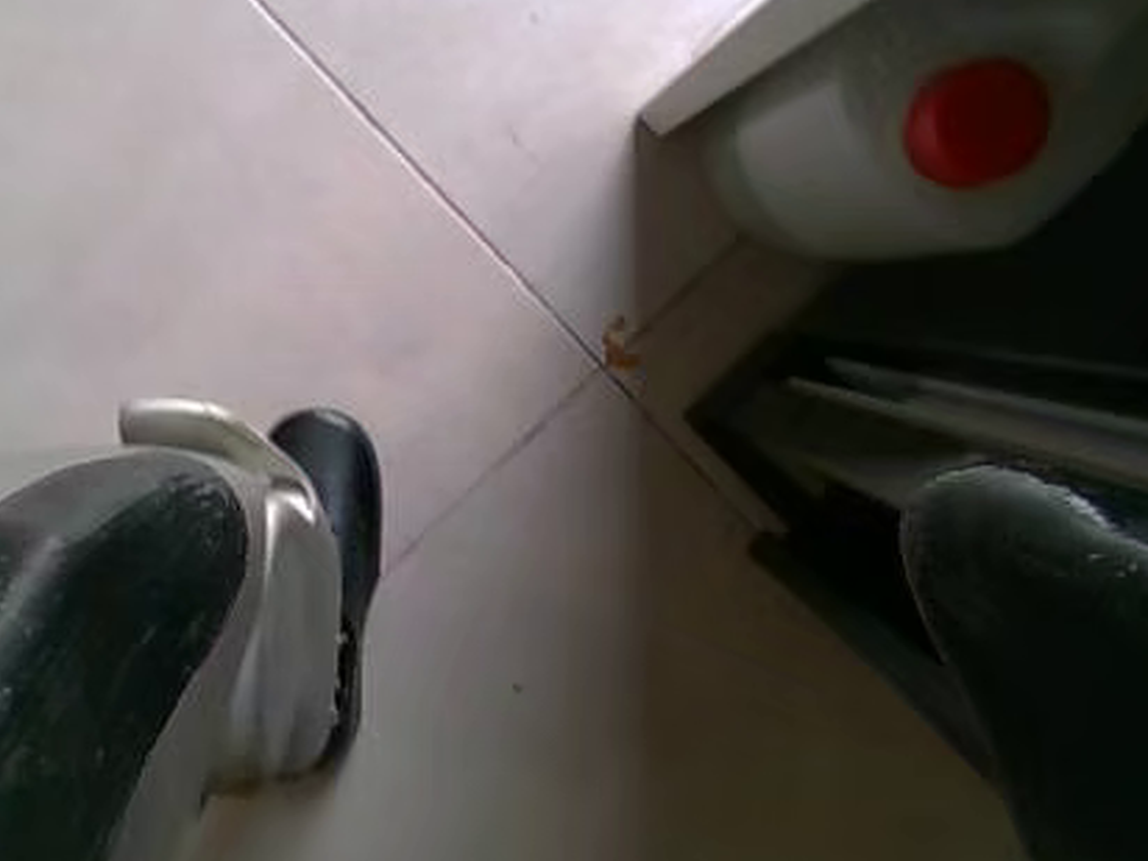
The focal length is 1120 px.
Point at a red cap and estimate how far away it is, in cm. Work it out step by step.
Position in the image: (987, 118)
Opposite edges: (904, 123), (1049, 123)
Size in pixels = 1049 − 904 = 145 px
True size ≈ 4.7 cm
Depth = focal length × true size / size in pixels = 1120 × 4.7 / 145 = 36.3 cm
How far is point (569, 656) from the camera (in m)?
0.640
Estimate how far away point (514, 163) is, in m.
0.612
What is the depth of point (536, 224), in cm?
61.6
